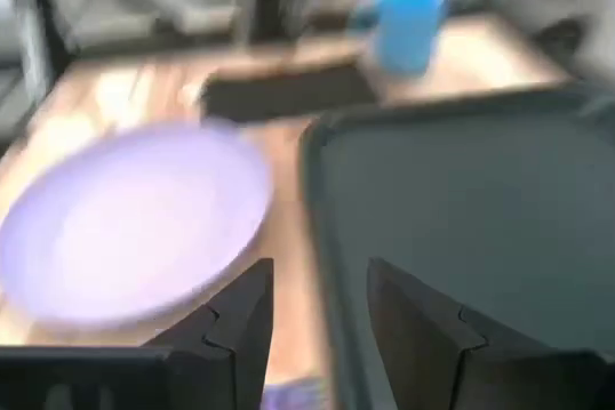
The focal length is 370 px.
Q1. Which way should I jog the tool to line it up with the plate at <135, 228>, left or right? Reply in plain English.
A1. To bring the tool in line with the plate at <135, 228>, nudge it left.

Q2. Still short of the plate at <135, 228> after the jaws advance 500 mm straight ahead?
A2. No.

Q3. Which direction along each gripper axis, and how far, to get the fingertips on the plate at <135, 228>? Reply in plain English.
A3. The TCP reaches the plate at <135, 228> after a tool-frame translation of 157 mm to the left, 89 mm down and 232 mm forward.

